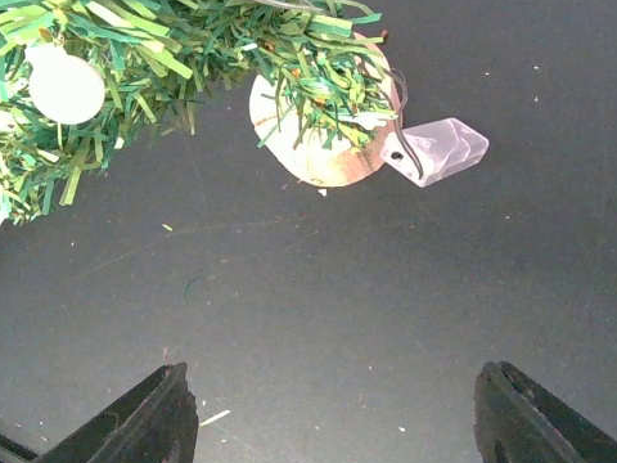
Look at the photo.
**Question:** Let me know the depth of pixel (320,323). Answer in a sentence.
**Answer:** The range from the camera to pixel (320,323) is 32.9 cm.

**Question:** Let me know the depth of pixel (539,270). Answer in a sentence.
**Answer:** The range from the camera to pixel (539,270) is 29.6 cm.

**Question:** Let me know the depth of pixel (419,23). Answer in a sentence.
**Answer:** The range from the camera to pixel (419,23) is 36.6 cm.

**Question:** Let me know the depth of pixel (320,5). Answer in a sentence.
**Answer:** The range from the camera to pixel (320,5) is 13.1 cm.

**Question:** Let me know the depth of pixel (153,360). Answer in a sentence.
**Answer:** The range from the camera to pixel (153,360) is 35.9 cm.

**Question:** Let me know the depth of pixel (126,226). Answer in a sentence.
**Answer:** The range from the camera to pixel (126,226) is 39.7 cm.

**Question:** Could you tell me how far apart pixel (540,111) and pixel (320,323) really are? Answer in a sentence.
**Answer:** Measured in 3D, the distance from pixel (540,111) to pixel (320,323) is 19.9 cm.

